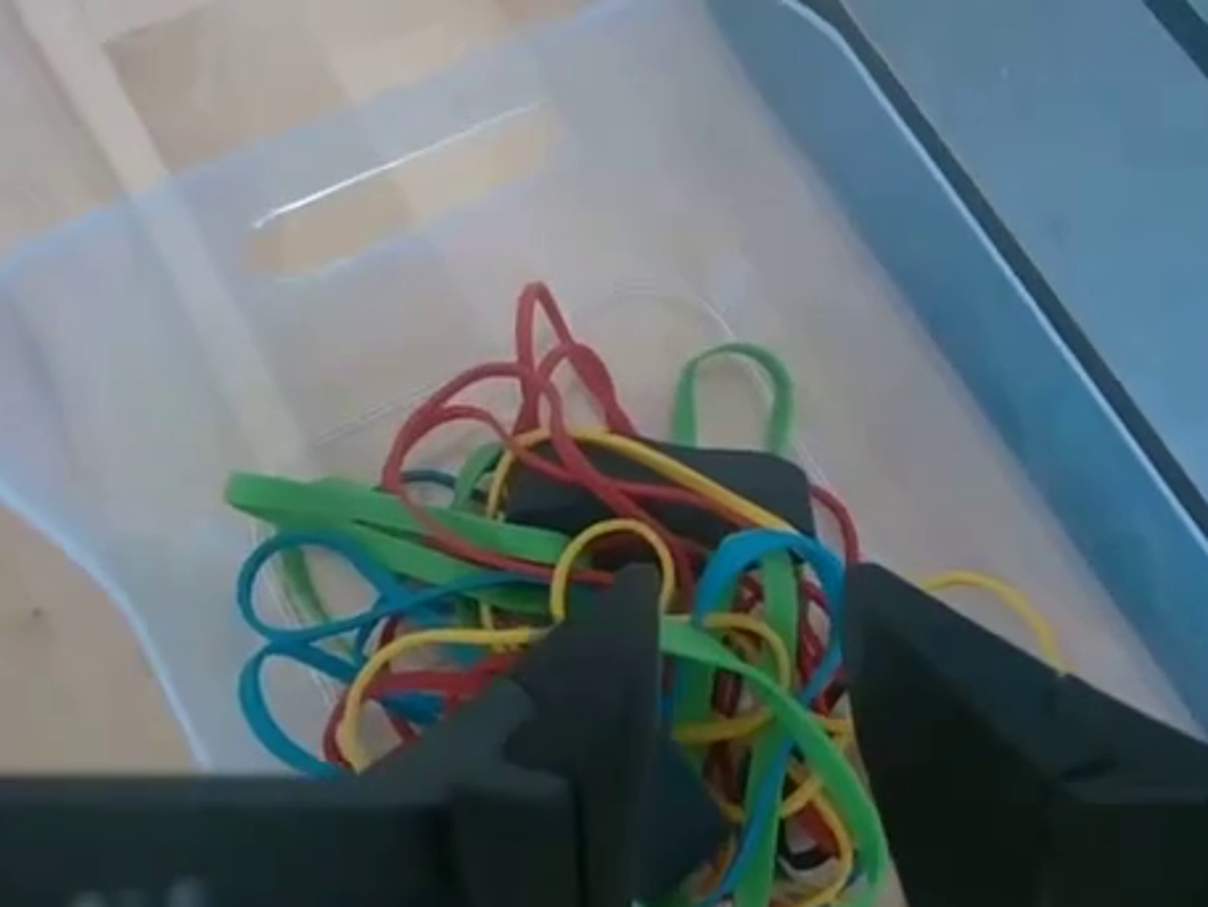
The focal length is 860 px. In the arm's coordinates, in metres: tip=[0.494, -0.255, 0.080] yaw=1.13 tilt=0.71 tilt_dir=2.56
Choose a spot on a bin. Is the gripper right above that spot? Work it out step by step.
Bin: at (101, 315)
Where the gripper would land: (693, 661)
Gap right in the image ≈ -0.129 m
Gap up in the image ≈ 0.082 m
Image right, in the arm's axes = (cos(yaw), sin(yaw)) = (cos(1.13), sin(1.13)) = (0.427, 0.904)
Image up, in the arm's axes = (-sin(yaw), cos(yaw)) = (-0.904, 0.427)
Move = gap right × image right + gap up × image up = -0.129 × (0.427, 0.904) + 0.082 × (-0.904, 0.427) = (-0.129, -0.082) m
Goal = tip + move = (0.494, -0.255) + (-0.129, -0.082) = (0.365, -0.337) m
Distance to move = √((-0.129)² + (-0.082)²) = 0.153 m
Lined up (within 0.02 m)? 0.153 ≥ 0.02, so no
